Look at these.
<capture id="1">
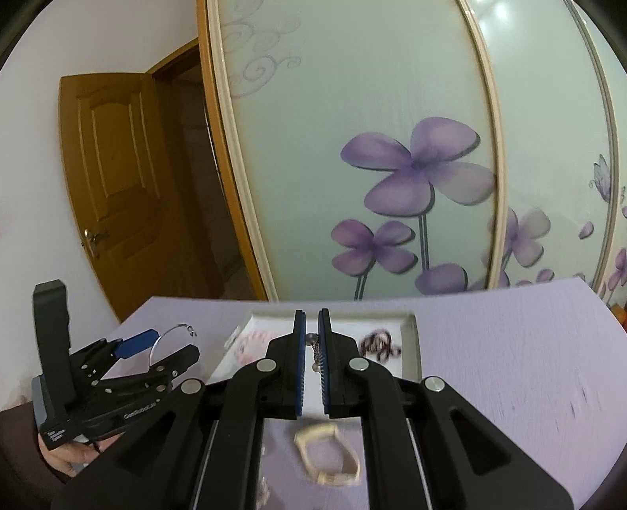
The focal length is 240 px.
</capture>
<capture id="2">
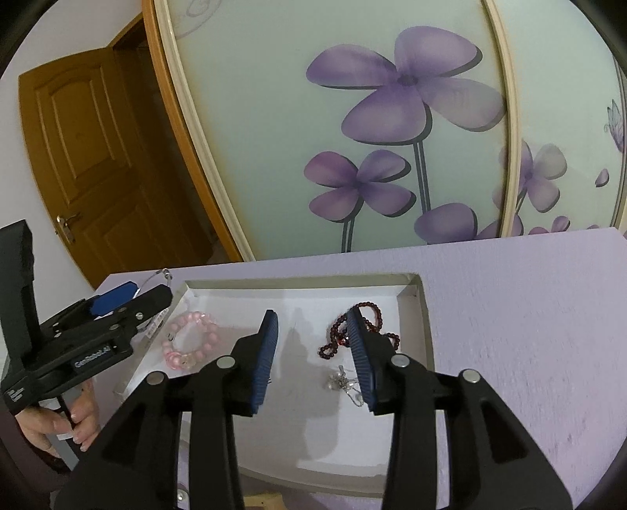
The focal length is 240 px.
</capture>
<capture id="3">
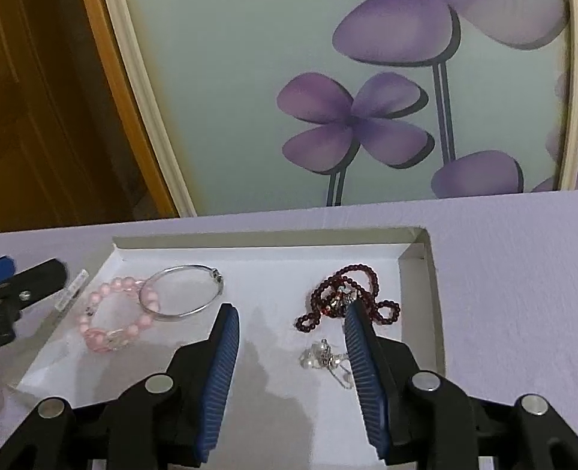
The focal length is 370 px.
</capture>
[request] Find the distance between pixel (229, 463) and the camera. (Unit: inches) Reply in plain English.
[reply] From where the picture was taken, pixel (229, 463) is about 6.8 inches away.
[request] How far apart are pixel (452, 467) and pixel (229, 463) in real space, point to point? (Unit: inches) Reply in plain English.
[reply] Measured in 3D, the distance from pixel (452, 467) to pixel (229, 463) is 6.3 inches.
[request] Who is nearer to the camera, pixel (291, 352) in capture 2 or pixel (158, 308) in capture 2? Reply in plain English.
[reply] Between pixel (291, 352) in capture 2 and pixel (158, 308) in capture 2, the one closer to the camera is pixel (158, 308) in capture 2.
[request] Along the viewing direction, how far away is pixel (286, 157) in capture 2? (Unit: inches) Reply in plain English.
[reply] The z-distance from the camera to pixel (286, 157) in capture 2 is 22.5 inches.
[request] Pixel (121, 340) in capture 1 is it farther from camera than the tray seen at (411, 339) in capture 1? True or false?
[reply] false
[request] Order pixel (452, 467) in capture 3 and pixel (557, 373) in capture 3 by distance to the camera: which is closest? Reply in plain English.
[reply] Depth-wise, of pixel (452, 467) in capture 3 and pixel (557, 373) in capture 3, the nearer is pixel (452, 467) in capture 3.
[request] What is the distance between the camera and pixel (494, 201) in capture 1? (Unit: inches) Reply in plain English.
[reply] Pixel (494, 201) in capture 1 is at a depth of 23.4 inches.
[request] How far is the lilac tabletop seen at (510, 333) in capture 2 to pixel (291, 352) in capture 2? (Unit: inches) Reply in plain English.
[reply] The straight-line distance between the lilac tabletop seen at (510, 333) in capture 2 and pixel (291, 352) in capture 2 is 8.1 inches.
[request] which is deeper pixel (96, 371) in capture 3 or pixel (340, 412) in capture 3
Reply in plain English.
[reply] Given pixel (96, 371) in capture 3 and pixel (340, 412) in capture 3, the farther one from the lens is pixel (96, 371) in capture 3.
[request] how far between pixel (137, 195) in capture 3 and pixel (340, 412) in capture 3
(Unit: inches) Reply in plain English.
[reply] The distance from pixel (137, 195) in capture 3 to pixel (340, 412) in capture 3 is 88.9 inches.
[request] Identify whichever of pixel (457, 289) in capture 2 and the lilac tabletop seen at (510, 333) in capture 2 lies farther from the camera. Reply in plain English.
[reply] Checking pixel (457, 289) in capture 2 against the lilac tabletop seen at (510, 333) in capture 2, the farther from the camera turns out to be pixel (457, 289) in capture 2.
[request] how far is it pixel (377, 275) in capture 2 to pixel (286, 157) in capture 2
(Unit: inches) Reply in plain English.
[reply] The straight-line distance between pixel (377, 275) in capture 2 and pixel (286, 157) in capture 2 is 17.9 inches.
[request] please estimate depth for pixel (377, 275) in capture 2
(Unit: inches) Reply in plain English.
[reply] Seen from the camera, pixel (377, 275) in capture 2 lies at a depth of 8.9 inches.
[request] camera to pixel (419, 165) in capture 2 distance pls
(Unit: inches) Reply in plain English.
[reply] The distance between the lens and pixel (419, 165) in capture 2 is 20.5 inches.
